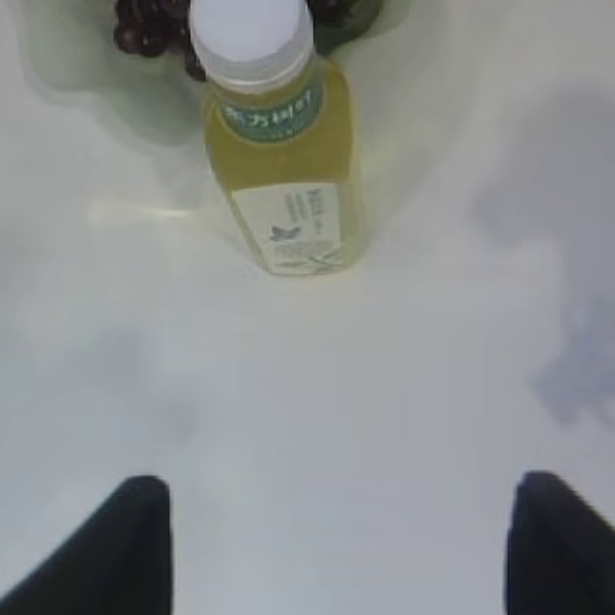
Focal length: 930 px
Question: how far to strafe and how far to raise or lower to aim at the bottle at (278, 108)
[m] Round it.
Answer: Left by 0.02 meters / up by 0.02 meters.

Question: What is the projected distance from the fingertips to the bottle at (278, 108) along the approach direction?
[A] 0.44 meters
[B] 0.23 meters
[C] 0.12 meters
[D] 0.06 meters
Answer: B

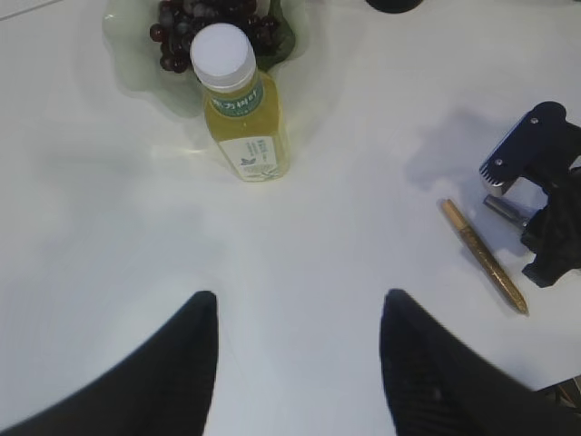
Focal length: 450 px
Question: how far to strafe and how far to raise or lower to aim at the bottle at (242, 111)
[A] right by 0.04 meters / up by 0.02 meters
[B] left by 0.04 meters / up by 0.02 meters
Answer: B

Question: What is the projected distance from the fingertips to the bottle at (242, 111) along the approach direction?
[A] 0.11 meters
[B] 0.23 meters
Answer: B

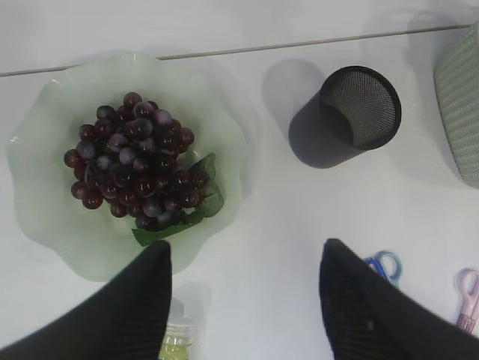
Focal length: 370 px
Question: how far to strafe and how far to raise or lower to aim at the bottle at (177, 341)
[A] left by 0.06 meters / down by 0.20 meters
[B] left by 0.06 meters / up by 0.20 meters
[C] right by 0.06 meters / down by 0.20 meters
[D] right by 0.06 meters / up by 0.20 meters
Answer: A

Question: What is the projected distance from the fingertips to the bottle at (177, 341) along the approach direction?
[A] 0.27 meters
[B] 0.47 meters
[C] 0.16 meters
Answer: C

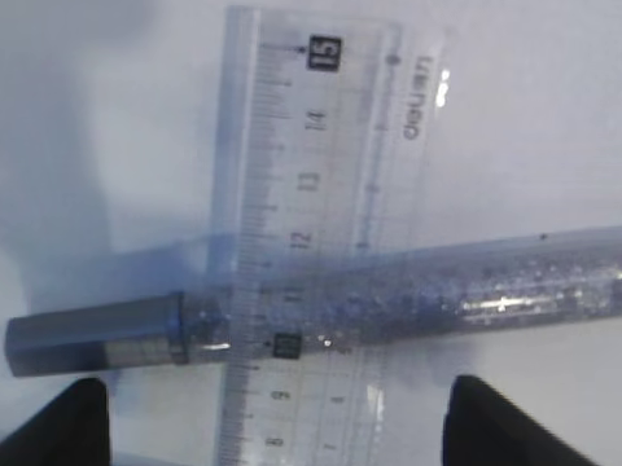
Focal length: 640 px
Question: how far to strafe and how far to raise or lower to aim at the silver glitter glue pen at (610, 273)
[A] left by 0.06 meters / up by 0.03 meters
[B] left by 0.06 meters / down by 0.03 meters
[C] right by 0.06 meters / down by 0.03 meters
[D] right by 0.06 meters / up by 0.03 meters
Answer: D

